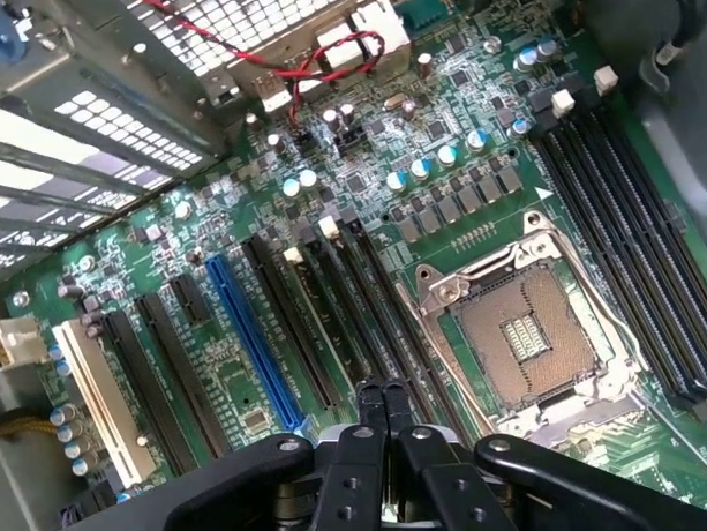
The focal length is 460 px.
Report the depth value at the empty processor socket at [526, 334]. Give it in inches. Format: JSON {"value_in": 8}
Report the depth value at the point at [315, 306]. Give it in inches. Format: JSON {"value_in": 9}
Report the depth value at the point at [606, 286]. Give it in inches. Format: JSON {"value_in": 8}
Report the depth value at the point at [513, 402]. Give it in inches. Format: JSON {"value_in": 8}
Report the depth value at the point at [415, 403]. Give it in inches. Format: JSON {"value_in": 8}
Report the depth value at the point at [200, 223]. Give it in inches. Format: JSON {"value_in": 9}
